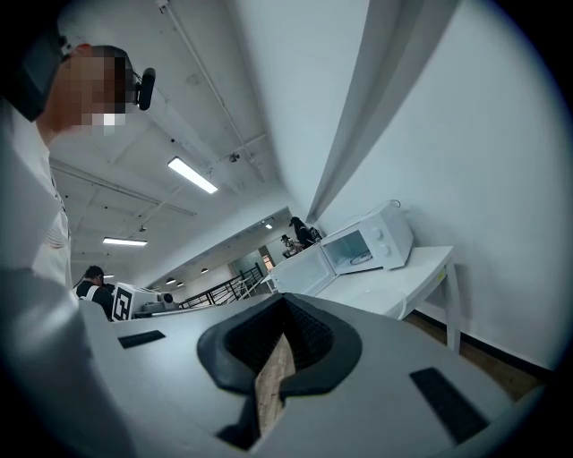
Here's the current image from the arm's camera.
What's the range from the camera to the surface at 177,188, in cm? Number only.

258

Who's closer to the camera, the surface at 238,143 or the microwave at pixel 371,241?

microwave at pixel 371,241

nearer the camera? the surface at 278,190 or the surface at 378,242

surface at 378,242

